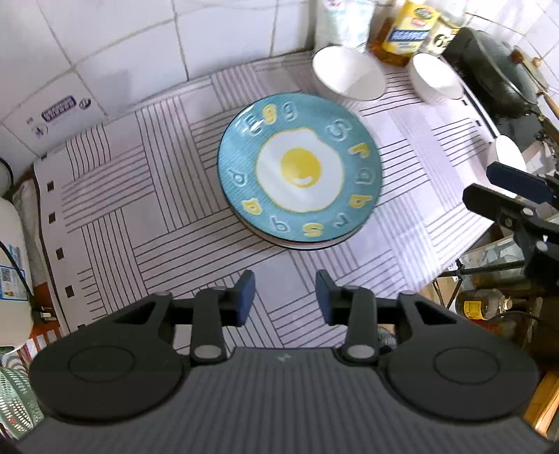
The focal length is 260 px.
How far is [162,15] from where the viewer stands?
0.737 ft

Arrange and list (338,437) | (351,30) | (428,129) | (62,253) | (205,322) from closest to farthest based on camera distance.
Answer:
(338,437) < (205,322) < (62,253) < (351,30) < (428,129)

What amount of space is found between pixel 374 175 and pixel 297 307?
19.2 cm

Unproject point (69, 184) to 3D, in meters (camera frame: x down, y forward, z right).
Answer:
(-0.056, 0.304, -0.329)

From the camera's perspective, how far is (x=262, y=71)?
1.249 feet

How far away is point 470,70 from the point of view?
449mm

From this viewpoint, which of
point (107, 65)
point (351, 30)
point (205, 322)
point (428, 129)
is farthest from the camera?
point (428, 129)

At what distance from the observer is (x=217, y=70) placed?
0.38 meters

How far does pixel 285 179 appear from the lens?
33.0 centimetres

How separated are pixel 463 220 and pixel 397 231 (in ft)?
0.47

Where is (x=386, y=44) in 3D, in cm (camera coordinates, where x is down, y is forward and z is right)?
(-33.5, 38.1, 20.1)

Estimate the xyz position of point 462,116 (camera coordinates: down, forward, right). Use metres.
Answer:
(-0.225, 0.426, 0.388)

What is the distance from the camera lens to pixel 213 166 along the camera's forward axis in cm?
33.7

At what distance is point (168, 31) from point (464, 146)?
0.54 m

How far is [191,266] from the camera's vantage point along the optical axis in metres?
0.31

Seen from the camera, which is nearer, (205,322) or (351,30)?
(205,322)

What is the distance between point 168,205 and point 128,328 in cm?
27.9

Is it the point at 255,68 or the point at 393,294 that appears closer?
the point at 393,294

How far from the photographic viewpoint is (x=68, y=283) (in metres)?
0.28

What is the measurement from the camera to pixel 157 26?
23.7 centimetres

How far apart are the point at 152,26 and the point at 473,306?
1.56m

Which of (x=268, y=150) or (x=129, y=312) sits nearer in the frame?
(x=129, y=312)

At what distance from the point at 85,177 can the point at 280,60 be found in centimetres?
37.2
